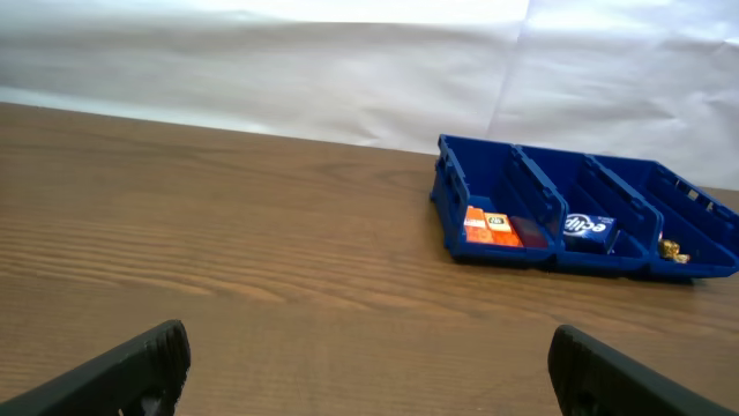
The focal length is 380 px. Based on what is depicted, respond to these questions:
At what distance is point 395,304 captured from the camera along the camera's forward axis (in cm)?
33.4

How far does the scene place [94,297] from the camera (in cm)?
29.9

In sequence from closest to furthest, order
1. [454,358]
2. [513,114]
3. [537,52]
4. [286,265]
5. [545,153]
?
[454,358] → [286,265] → [545,153] → [537,52] → [513,114]

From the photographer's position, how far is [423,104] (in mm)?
566

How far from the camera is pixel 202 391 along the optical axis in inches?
9.73

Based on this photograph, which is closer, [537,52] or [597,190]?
[597,190]

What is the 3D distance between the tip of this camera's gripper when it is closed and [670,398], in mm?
62

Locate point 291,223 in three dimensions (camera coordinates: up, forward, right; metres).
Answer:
(-0.016, 0.417, -0.077)

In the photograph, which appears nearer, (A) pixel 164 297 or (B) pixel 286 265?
(A) pixel 164 297

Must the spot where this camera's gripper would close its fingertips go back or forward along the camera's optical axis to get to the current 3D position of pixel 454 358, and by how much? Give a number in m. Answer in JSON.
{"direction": "forward", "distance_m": 0.197}

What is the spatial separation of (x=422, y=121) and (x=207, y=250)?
37.0 cm

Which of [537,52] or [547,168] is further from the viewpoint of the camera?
[537,52]

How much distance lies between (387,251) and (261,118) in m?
0.323

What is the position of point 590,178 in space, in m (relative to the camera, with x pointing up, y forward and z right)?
(0.038, 0.457, 0.282)

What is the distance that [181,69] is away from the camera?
546mm

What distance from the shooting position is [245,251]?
36.8cm

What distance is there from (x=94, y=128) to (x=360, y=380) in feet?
1.773

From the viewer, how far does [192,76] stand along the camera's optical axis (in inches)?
21.74

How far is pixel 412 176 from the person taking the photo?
551 millimetres

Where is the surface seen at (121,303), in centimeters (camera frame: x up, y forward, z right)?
(-7.6, 29.8, -19.2)

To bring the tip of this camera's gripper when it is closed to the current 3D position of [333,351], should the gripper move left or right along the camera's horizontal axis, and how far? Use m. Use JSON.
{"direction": "left", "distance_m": 0.022}

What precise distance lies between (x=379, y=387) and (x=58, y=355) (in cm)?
22.3

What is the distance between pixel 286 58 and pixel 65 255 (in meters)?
0.364

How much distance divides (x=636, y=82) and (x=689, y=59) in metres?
0.069

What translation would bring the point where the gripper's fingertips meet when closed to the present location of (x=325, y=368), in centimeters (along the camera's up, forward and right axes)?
(-8.1, 17.7, -2.7)

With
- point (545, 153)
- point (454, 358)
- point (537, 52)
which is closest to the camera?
point (454, 358)

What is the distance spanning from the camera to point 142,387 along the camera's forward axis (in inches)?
3.30
